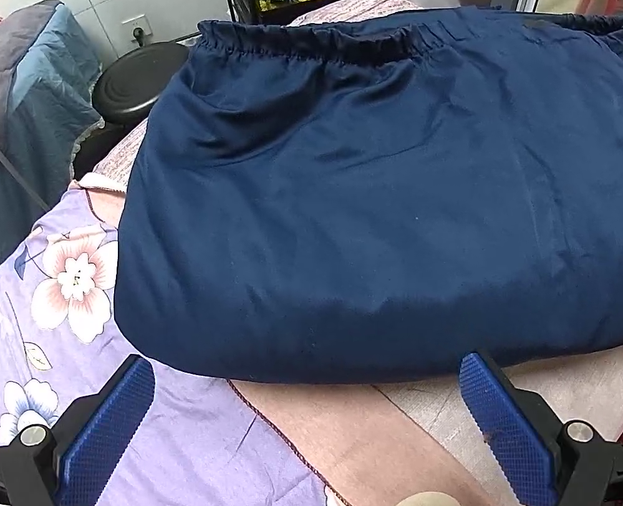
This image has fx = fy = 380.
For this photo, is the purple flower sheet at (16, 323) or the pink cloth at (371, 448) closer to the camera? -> The pink cloth.
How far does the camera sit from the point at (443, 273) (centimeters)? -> About 19.4 cm.
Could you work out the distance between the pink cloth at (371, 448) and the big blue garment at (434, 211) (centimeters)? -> About 22.7 cm.
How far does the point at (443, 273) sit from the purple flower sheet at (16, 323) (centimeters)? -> About 53.5 cm.
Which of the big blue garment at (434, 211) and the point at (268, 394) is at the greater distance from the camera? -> The point at (268, 394).
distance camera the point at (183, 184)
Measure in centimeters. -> About 22.5 cm.
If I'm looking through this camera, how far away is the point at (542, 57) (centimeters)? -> About 24.1 cm.
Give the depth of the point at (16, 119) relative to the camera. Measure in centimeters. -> About 66.5 cm.
